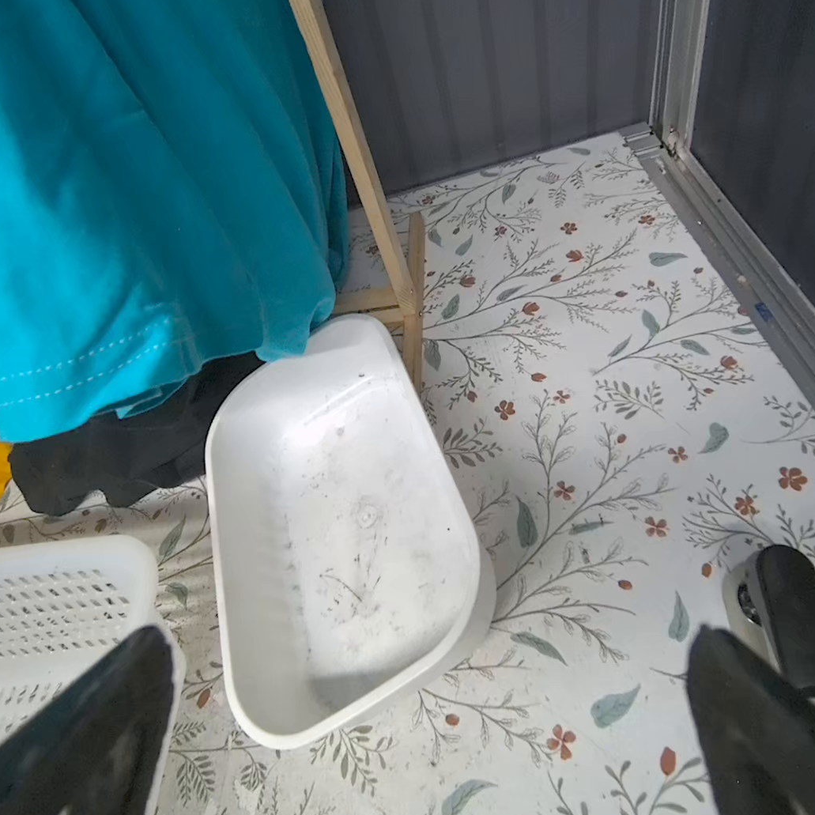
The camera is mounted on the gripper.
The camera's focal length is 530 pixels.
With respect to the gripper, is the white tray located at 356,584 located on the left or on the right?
left

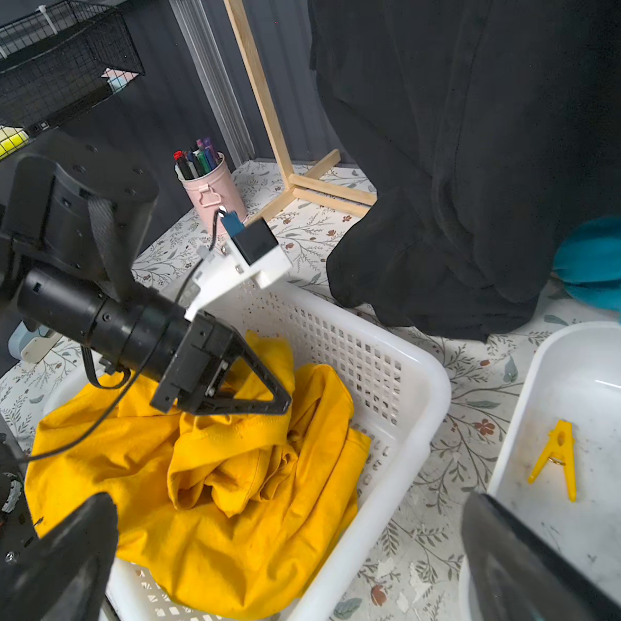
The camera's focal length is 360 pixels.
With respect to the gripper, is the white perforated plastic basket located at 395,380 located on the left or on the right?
right

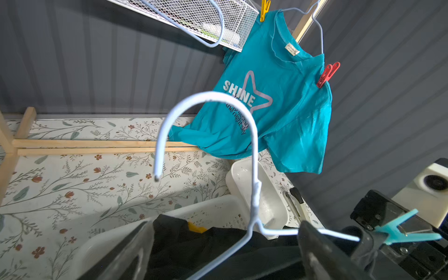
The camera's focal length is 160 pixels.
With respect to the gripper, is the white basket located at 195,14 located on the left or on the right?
left

